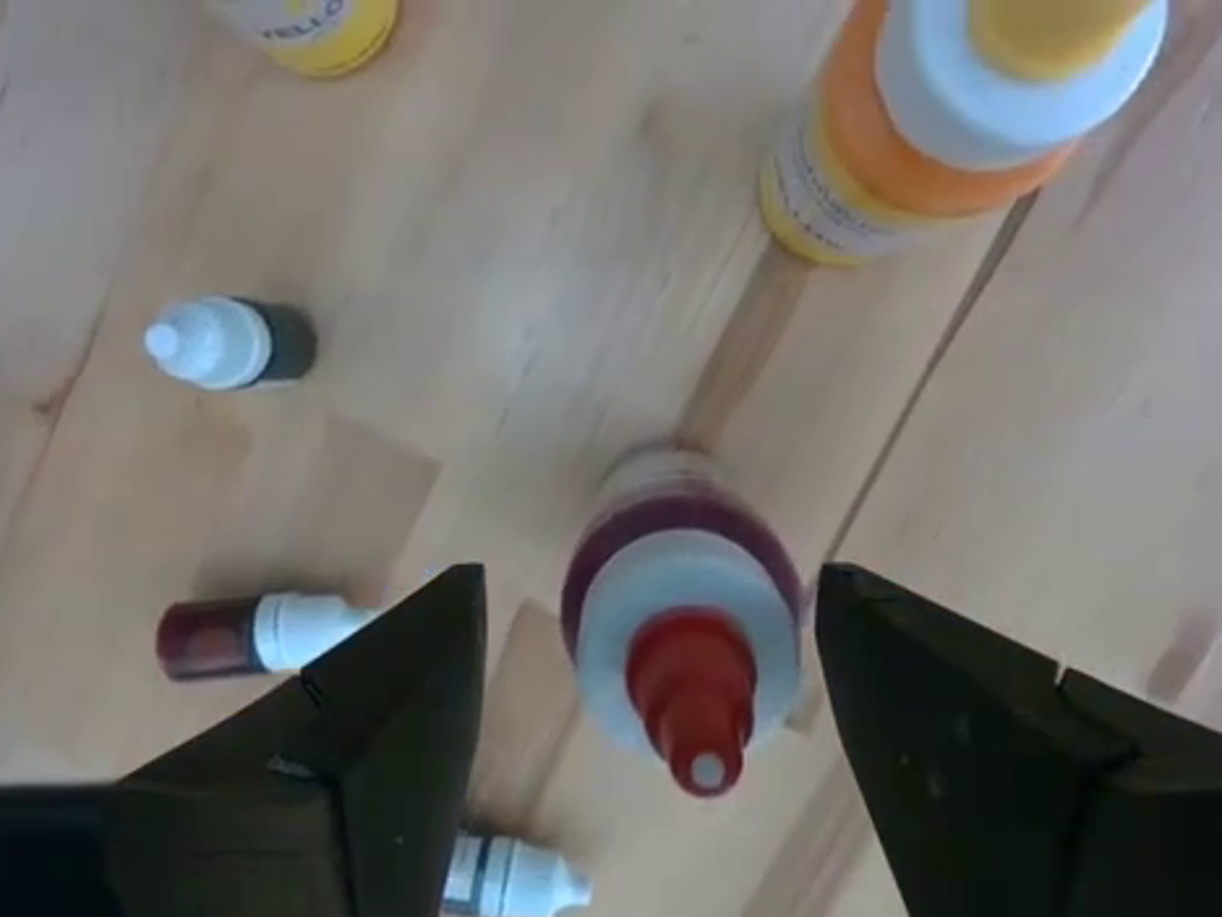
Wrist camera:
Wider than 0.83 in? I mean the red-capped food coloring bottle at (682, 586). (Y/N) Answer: Y
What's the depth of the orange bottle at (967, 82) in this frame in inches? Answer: 3.6
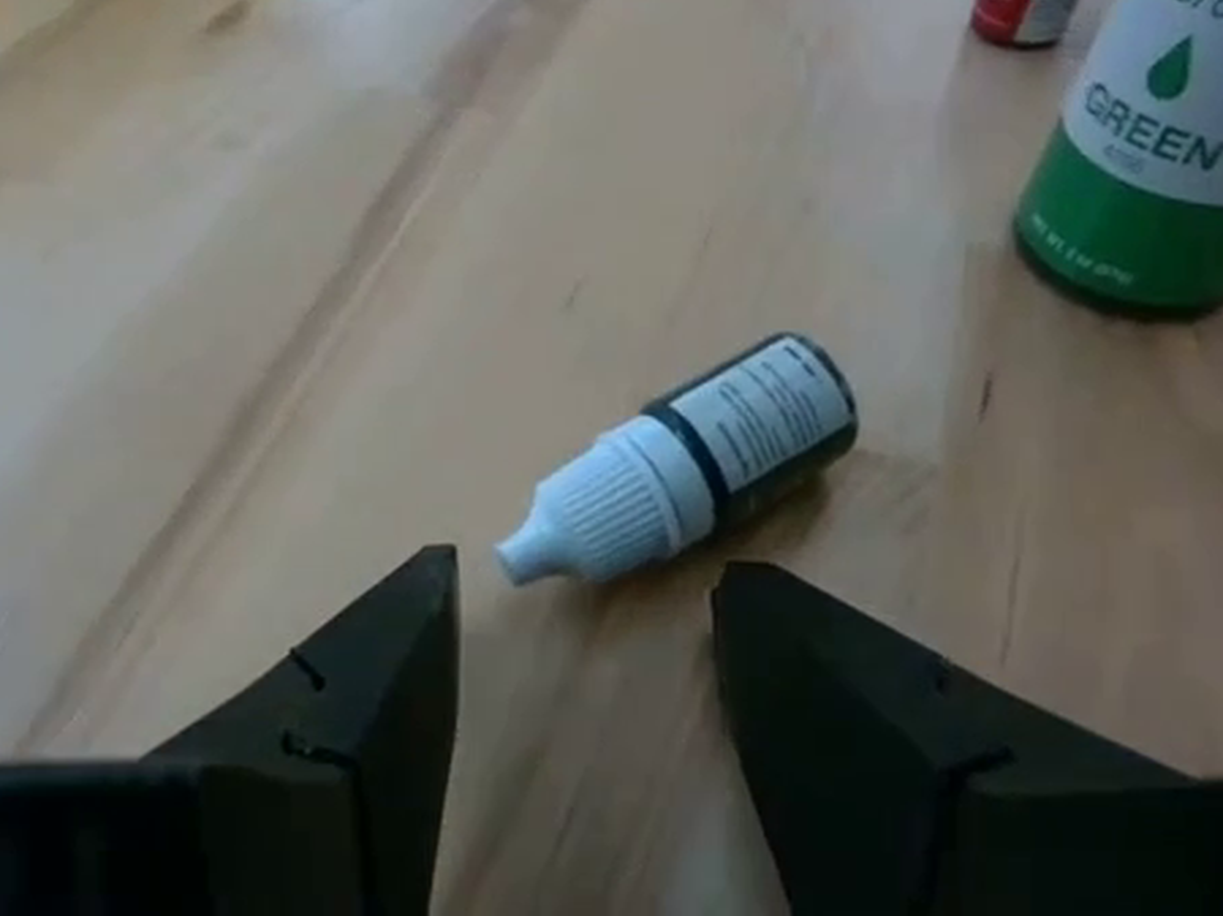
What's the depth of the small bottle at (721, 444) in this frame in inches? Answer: 4.2
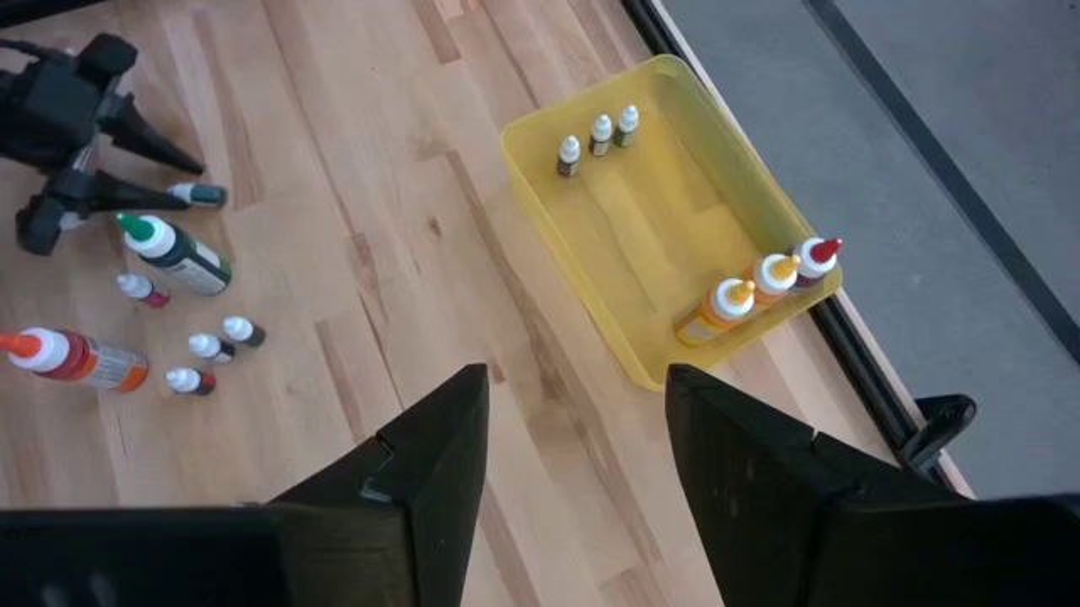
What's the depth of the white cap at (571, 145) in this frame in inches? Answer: 19.0
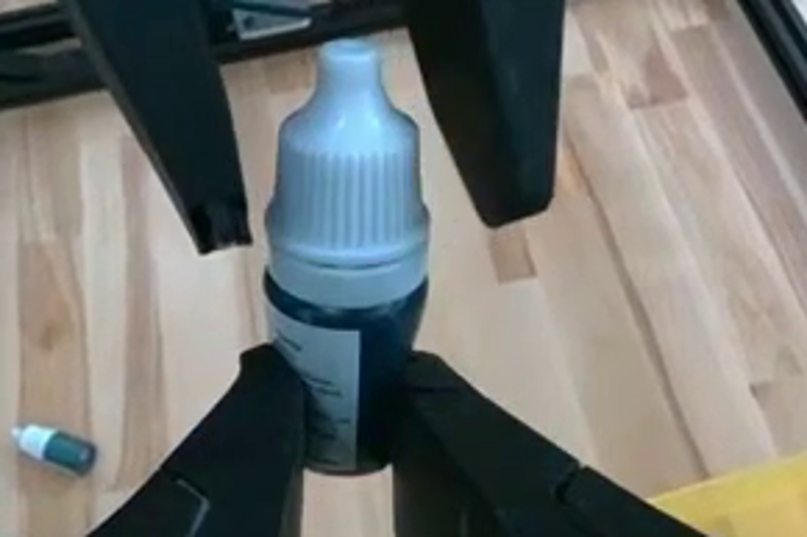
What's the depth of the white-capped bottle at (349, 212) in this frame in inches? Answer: 3.5
